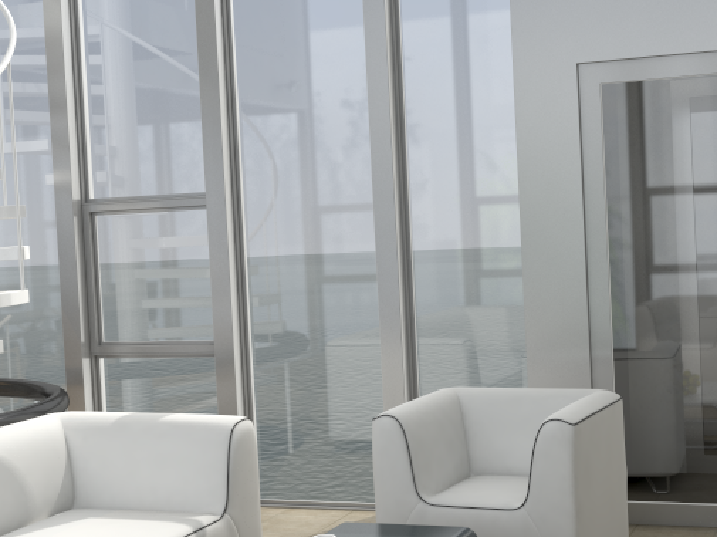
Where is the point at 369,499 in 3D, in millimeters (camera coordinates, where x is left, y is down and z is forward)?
(-58, 1152, 6290)

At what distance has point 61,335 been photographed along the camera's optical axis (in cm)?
695

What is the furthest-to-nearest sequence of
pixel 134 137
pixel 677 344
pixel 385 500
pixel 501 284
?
pixel 134 137
pixel 501 284
pixel 677 344
pixel 385 500

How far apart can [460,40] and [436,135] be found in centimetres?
46

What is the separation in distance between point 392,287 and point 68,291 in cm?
185

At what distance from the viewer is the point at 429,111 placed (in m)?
6.06

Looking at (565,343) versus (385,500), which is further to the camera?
(565,343)

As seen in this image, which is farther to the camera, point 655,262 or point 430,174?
point 430,174

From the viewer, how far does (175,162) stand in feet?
21.7

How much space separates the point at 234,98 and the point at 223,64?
18cm

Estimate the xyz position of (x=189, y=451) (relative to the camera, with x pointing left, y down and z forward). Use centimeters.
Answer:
(64, 70, 485)

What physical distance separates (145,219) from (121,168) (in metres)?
0.31

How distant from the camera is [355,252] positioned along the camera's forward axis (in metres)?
6.25

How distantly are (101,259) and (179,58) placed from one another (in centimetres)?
116

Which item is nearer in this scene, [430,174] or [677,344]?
[677,344]

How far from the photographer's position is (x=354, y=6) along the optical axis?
243 inches

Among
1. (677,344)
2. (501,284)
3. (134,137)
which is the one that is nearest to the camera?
(677,344)

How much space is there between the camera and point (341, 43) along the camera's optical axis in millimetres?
6213

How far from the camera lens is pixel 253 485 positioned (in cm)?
492

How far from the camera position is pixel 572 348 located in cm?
573

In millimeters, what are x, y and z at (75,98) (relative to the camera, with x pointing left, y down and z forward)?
(1507, -906, 6788)

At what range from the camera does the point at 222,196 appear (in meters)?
6.39

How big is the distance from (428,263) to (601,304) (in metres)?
0.89
